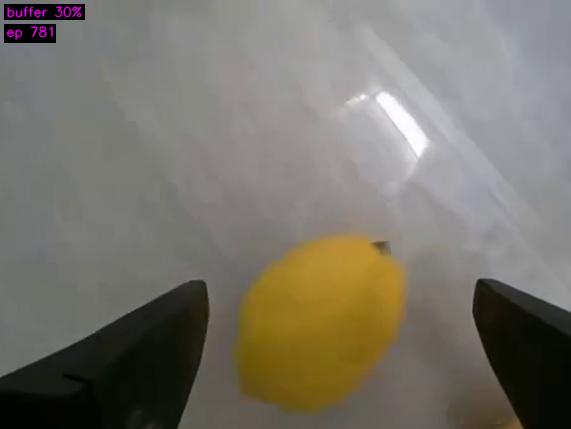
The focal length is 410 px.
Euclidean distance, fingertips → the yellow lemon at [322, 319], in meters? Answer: 0.038 m
